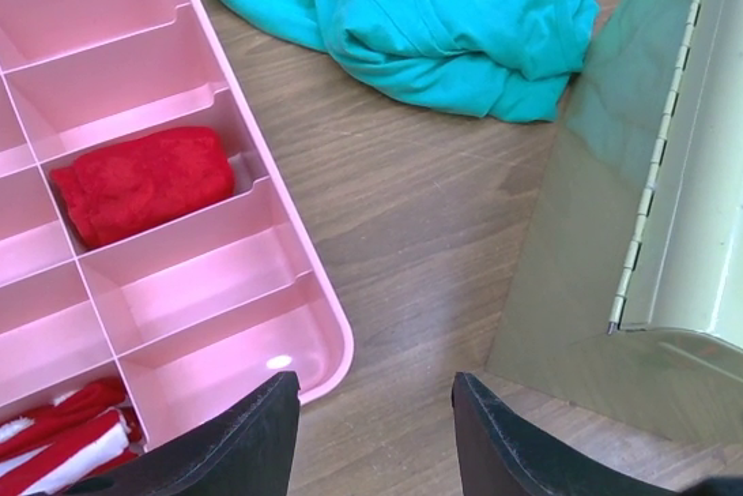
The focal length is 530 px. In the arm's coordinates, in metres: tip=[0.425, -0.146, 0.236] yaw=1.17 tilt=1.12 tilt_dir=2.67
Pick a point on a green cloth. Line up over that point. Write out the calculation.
Green cloth: pixel (481, 51)
Spot straight below the gripper: (340, 420)
Offset right in the image ≈ 0.093 m
Offset up in the image ≈ 0.259 m
Image right, in the arm's axes = (cos(yaw), sin(yaw)) = (cos(1.17), sin(1.17)) = (0.390, 0.921)
Image up, in the arm's axes = (-sin(yaw), cos(yaw)) = (-0.921, 0.390)
Move = offset right × image right + offset up × image up = 0.093 × (0.390, 0.921) + 0.259 × (-0.921, 0.390) = (-0.202, 0.187) m
Goal = tip + move = (0.425, -0.146) + (-0.202, 0.187) = (0.223, 0.041) m
Distance to move = √((-0.202)² + 0.187²) = 0.275 m
Already lined up (within 0.02 m)? 0.275 ≥ 0.02, so no
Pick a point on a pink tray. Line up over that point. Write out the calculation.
Pink tray: pixel (121, 323)
Spot straight below the gripper: (340, 420)
Offset right in the image ≈ -0.133 m
Offset up in the image ≈ 0.055 m
Image right, in the arm's axes = (cos(yaw), sin(yaw)) = (cos(1.17), sin(1.17)) = (0.390, 0.921)
Image up, in the arm's axes = (-sin(yaw), cos(yaw)) = (-0.921, 0.390)
Move = offset right × image right + offset up × image up = -0.133 × (0.390, 0.921) + 0.055 × (-0.921, 0.390) = (-0.103, -0.101) m
Goal = tip + move = (0.425, -0.146) + (-0.103, -0.101) = (0.322, -0.247) m
Distance to move = √((-0.103)² + (-0.101)²) = 0.144 m
Already lined up (within 0.02 m)? 0.144 ≥ 0.02, so no
